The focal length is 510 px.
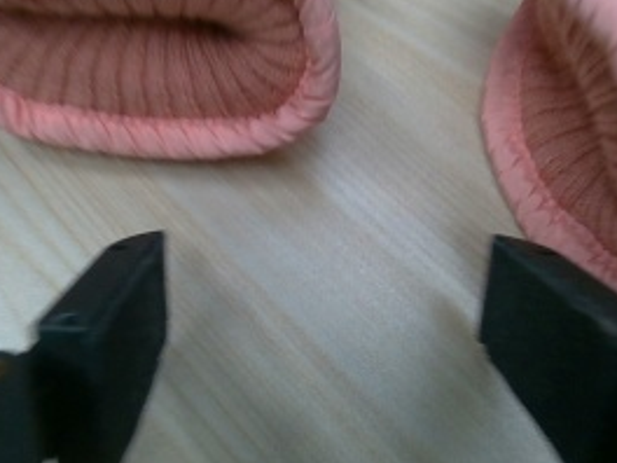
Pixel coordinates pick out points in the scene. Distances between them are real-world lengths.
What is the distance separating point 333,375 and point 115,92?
81mm

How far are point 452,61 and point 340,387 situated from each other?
0.095 meters

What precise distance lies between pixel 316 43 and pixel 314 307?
0.181 feet

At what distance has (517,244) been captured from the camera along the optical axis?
8.7 centimetres

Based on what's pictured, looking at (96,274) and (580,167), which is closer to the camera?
(96,274)

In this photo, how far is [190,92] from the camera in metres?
0.114

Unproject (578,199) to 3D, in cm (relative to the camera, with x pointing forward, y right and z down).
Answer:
(11.6, 6.0, -0.7)

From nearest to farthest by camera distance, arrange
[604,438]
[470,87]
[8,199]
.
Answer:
[604,438]
[8,199]
[470,87]

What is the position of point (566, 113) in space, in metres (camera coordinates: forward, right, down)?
(0.120, 0.059, -0.027)

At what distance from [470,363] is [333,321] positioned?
1.19 inches

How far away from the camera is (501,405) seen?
4.19 inches

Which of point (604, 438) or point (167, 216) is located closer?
point (604, 438)

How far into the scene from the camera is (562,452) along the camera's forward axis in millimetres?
73

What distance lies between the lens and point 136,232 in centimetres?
11.8

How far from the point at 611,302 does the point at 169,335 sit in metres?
0.079

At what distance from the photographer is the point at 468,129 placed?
13.6 cm

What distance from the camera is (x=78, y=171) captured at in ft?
0.409

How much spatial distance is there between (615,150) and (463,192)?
0.114 ft

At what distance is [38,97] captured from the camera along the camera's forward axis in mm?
117

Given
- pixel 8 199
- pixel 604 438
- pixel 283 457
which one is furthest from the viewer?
pixel 8 199

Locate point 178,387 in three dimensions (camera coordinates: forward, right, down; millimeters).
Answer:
(104, -27, 32)

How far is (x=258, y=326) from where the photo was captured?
110 millimetres

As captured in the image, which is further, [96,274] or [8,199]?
[8,199]
